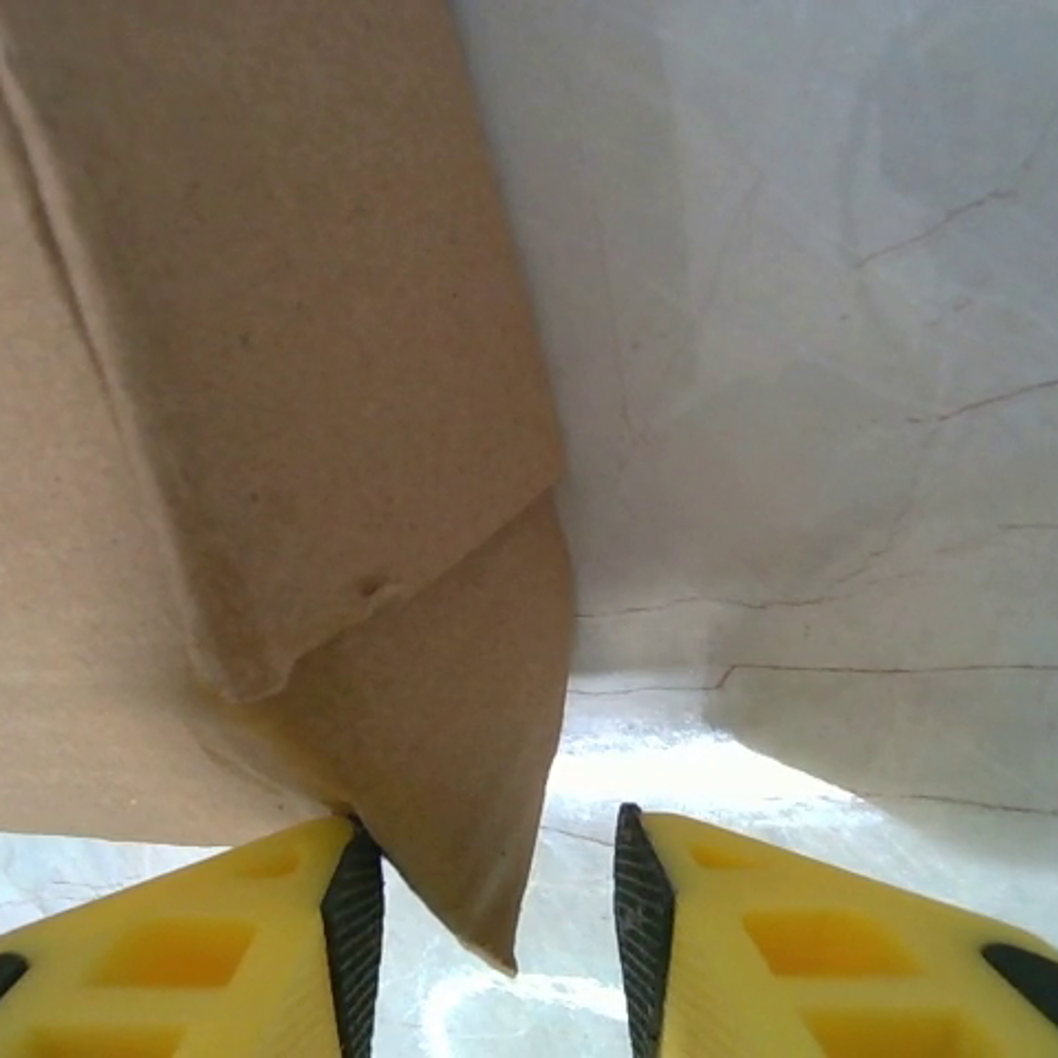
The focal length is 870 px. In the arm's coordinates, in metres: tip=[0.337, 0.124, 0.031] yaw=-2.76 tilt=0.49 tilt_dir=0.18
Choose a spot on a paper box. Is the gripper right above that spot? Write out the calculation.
Paper box: pixel (455, 730)
Going straight down, the gripper lands at: (499, 858)
Offset right in the image ≈ -0.003 m
Offset up in the image ≈ 0.017 m
Image right, in the arm's axes = (cos(yaw), sin(yaw)) = (cos(-2.76), sin(-2.76)) = (-0.928, -0.372)
Image up, in the arm's axes = (-sin(yaw), cos(yaw)) = (0.372, -0.928)
Move = offset right × image right + offset up × image up = -0.003 × (-0.928, -0.372) + 0.017 × (0.372, -0.928) = (0.009, -0.015) m
New position = tip + move = (0.337, 0.124) + (0.009, -0.015) = (0.346, 0.109) m
Length of the move = √(0.009² + (-0.015)²) = 0.017 m
Lined up (within 0.02 m)? 0.017 < 0.02, so yes
